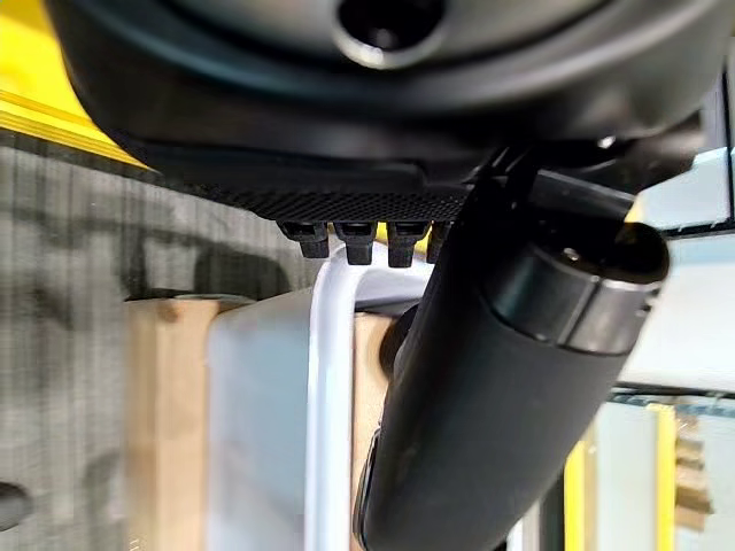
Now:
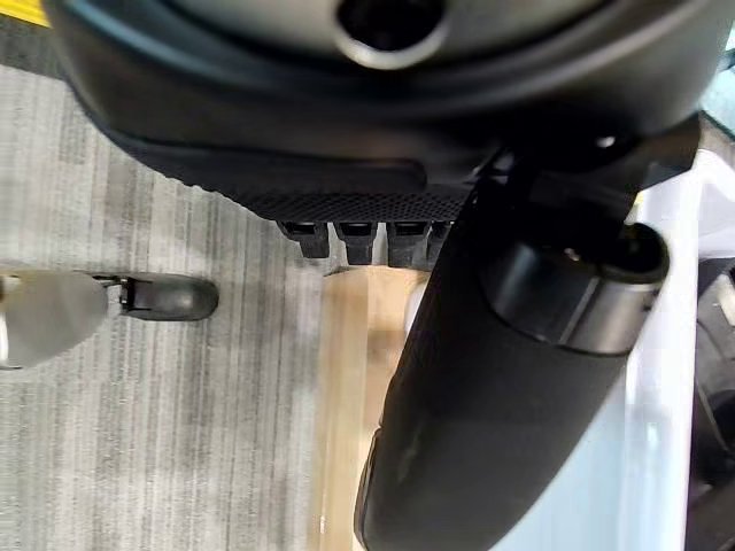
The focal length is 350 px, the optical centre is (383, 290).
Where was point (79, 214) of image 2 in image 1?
out of view
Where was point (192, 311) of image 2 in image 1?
out of view
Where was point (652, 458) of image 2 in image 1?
[309, 469]
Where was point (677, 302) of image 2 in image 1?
[318, 365]
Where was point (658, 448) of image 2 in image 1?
[311, 462]
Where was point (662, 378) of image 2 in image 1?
[312, 415]
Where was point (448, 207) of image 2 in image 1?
on the gripper
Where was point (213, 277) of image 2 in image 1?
out of view
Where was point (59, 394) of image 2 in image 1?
out of view
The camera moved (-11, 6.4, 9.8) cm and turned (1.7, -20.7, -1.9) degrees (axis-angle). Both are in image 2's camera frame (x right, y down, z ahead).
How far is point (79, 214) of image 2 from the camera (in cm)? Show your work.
Same point in image 1: out of view, so can't triangulate
Depth by eye ~ 48.1 cm
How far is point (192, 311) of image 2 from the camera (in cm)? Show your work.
Same point in image 1: out of view, so can't triangulate
Depth by eye ~ 52.3 cm
